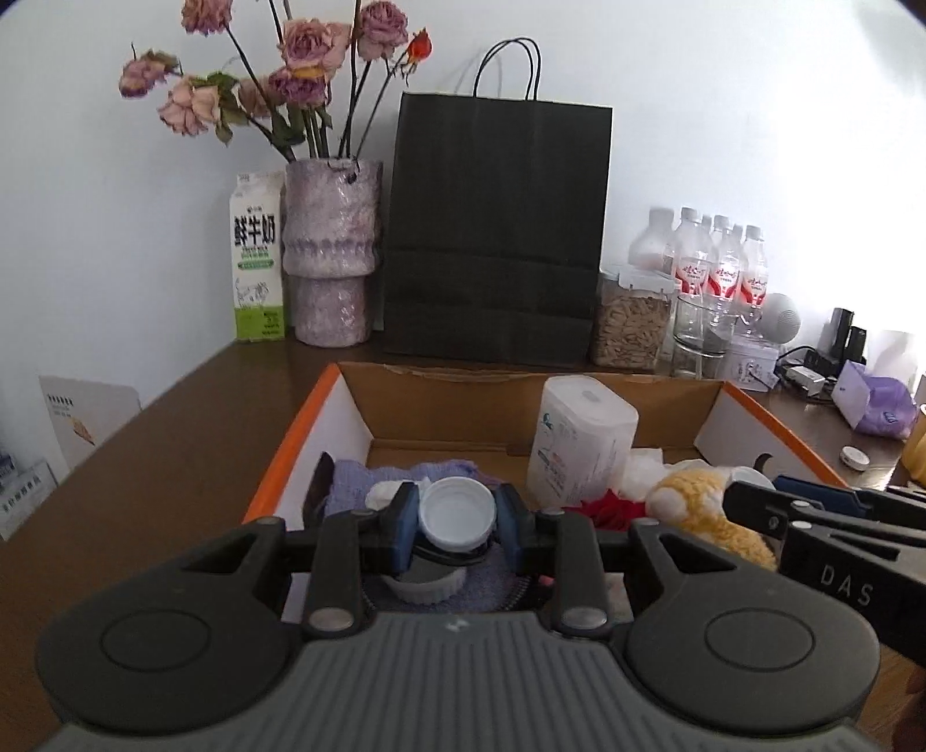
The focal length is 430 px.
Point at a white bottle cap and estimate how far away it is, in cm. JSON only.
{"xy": [458, 512], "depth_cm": 17.5}
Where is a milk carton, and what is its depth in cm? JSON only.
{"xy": [258, 261], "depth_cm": 51.7}
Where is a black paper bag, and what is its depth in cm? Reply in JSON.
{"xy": [498, 232], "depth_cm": 48.1}
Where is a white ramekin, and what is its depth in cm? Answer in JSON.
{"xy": [426, 585], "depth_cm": 16.3}
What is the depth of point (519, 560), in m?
0.096
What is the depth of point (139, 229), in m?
0.591
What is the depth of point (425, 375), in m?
0.318
